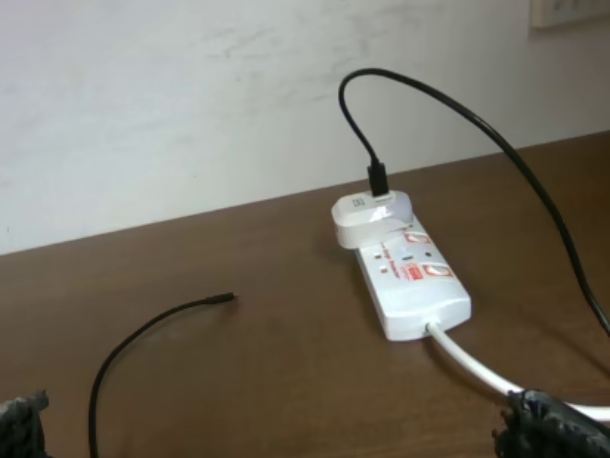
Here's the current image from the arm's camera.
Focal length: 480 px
[request] The white socket at <406, 268>, relative to the gripper: left side or right side?
[1] right
[2] left
[reply] [1] right
[request] What advance is still needed to bring the fingertips level with the white socket at <406, 268>?
[1] 7 inches
[2] 11 inches
[3] 5 inches
[reply] [2] 11 inches
